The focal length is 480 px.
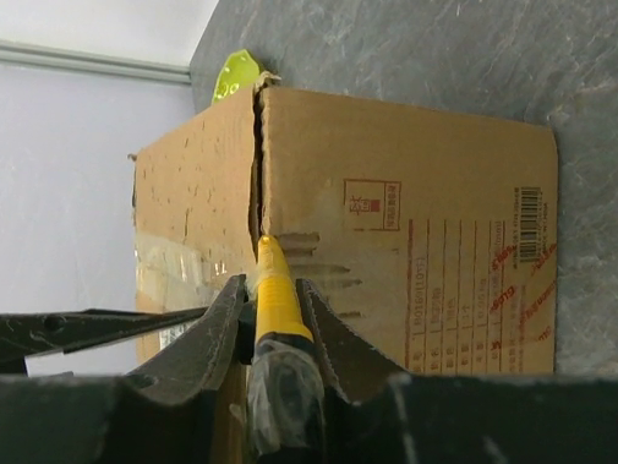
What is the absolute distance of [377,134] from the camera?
0.646 ft

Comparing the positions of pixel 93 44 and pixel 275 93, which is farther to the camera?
pixel 93 44

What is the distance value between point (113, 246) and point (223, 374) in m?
0.798

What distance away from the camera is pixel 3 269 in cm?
71.6

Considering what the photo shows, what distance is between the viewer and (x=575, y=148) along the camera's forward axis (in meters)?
0.269

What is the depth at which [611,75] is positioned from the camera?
252 mm

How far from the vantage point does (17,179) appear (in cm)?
76.0

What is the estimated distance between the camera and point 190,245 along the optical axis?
0.260 metres

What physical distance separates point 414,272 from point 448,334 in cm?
4.5

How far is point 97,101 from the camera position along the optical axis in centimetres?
86.4

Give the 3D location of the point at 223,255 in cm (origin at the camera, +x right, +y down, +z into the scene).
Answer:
(-3.9, 1.0, 21.5)

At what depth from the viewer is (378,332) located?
221mm

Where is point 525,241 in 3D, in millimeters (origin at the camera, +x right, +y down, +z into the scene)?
(115, 5, 261)

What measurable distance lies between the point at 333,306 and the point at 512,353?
12.6 cm

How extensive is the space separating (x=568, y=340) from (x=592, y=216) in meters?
0.071

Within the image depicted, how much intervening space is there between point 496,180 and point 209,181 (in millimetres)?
141

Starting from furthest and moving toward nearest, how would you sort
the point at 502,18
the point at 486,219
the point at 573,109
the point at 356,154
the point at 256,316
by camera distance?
the point at 502,18, the point at 573,109, the point at 486,219, the point at 356,154, the point at 256,316

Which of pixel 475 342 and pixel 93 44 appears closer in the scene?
pixel 475 342

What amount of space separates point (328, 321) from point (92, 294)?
760 mm

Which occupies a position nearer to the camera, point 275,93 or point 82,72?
point 275,93

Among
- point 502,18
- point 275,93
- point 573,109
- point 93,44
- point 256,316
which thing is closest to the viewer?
point 256,316

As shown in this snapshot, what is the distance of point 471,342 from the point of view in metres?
0.255

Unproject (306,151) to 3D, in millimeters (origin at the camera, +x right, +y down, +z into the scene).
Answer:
(-1, -31, 181)
